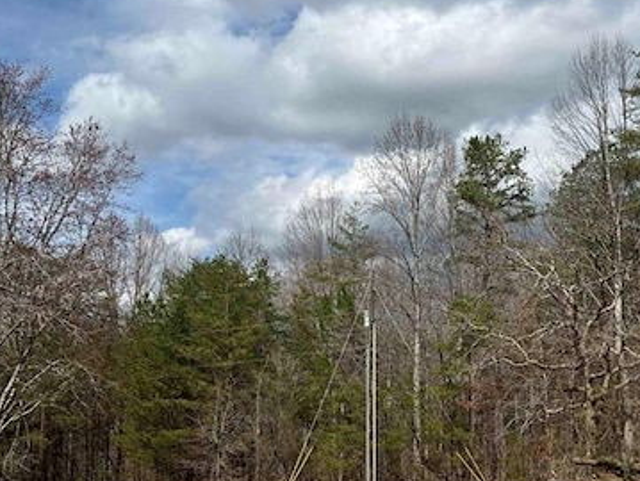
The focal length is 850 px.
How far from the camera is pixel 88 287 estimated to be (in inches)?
893

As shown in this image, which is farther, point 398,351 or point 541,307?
point 398,351

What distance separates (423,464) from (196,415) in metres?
9.28

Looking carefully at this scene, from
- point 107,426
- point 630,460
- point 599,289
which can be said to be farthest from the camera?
point 107,426

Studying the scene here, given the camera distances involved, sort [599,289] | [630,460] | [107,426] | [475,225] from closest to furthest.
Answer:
1. [630,460]
2. [599,289]
3. [475,225]
4. [107,426]

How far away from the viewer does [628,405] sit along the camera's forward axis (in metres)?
21.6

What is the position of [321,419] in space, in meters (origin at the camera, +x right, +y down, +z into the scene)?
(0.08, 6.95, 32.63)

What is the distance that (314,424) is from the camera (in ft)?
103

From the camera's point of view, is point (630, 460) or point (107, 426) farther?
point (107, 426)

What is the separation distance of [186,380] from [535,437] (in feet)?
43.9

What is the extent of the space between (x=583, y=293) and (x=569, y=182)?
6.78m

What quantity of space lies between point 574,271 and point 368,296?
8547 mm

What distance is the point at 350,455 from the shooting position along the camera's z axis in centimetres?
3206

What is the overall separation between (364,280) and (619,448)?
13.7 m

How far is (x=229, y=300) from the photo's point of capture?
1298 inches

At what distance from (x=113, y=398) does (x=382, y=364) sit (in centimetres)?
1051

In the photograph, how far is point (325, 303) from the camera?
33.4 m

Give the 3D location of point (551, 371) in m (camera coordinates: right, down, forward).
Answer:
(5.77, 3.26, 20.74)

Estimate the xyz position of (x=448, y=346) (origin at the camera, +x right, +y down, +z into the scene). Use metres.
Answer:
(4.19, 3.47, 27.36)

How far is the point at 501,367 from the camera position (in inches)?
1077

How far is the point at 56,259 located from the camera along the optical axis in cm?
2284

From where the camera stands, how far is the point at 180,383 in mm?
32984
